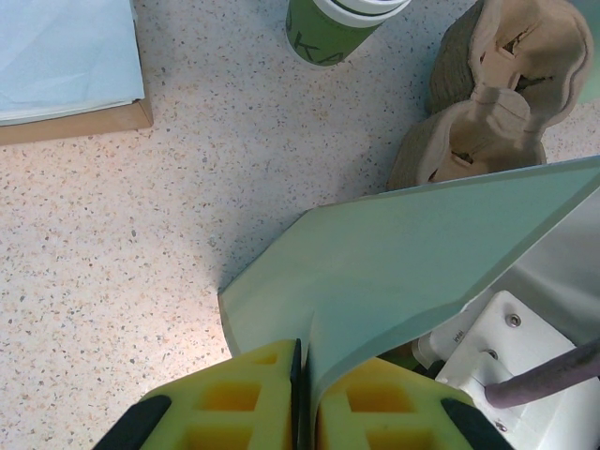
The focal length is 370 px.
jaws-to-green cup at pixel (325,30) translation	1.3 cm to the right, then 7.9 cm up, then 23.5 cm forward.
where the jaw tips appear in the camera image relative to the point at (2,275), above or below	Below.
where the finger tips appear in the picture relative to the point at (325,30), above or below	Below.
